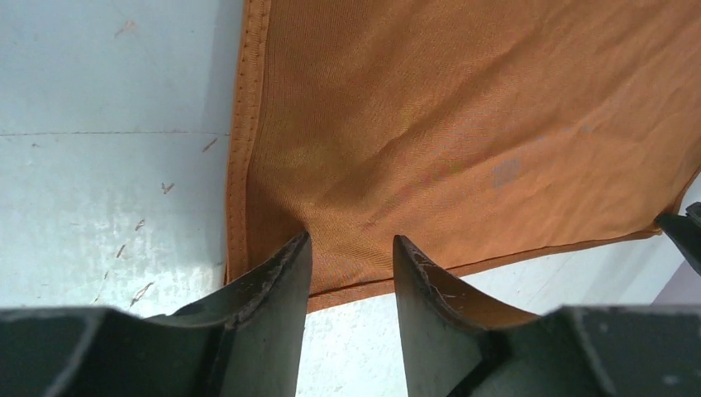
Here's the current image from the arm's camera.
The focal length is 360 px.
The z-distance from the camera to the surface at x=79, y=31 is 0.086m.
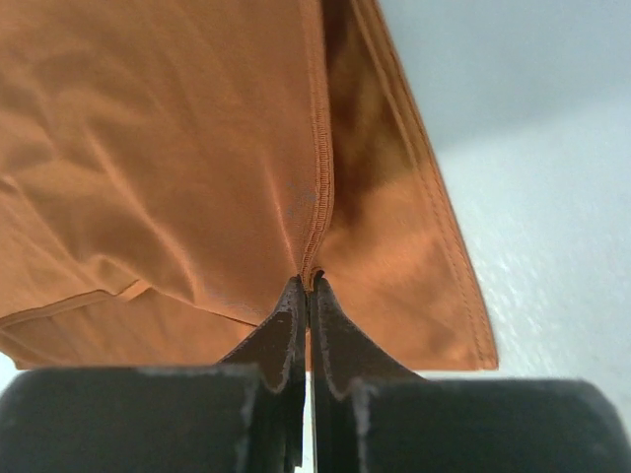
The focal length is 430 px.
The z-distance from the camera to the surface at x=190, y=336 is 0.270m.
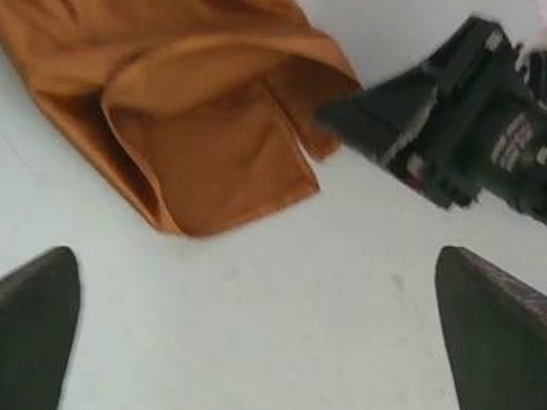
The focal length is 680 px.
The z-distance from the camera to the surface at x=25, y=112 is 0.404m.
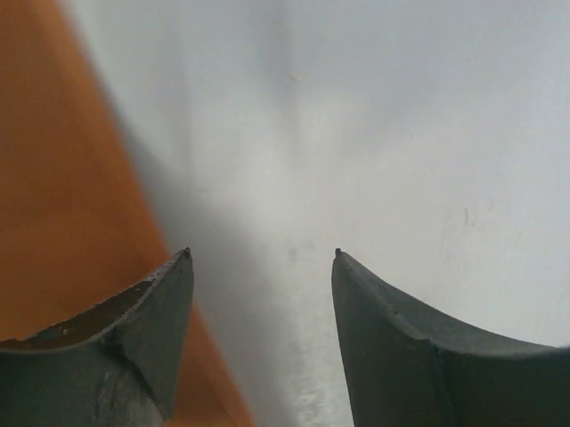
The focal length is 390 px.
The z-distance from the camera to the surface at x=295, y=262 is 0.200m.
